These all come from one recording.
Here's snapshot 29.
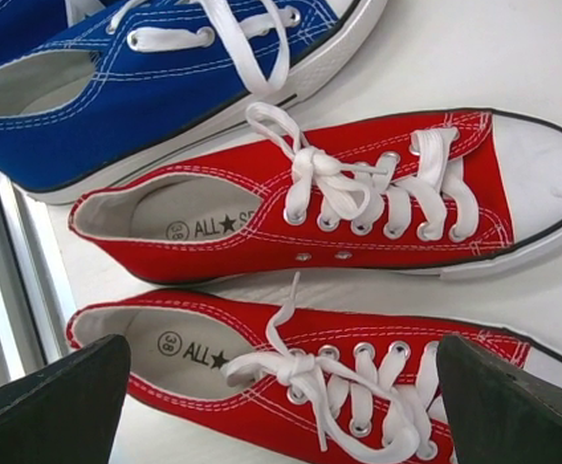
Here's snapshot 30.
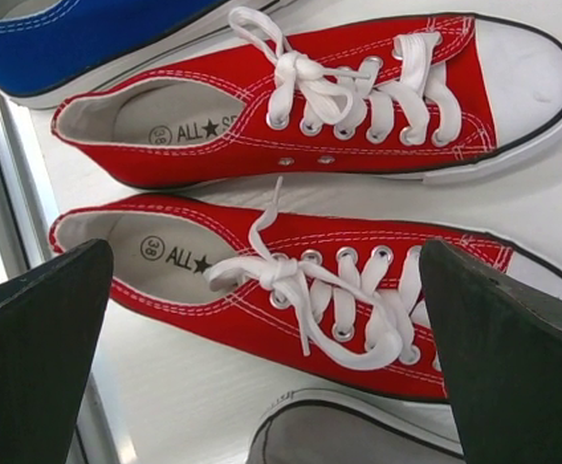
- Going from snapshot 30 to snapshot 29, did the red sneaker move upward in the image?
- No
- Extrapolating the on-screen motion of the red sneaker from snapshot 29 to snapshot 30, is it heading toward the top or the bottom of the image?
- The top
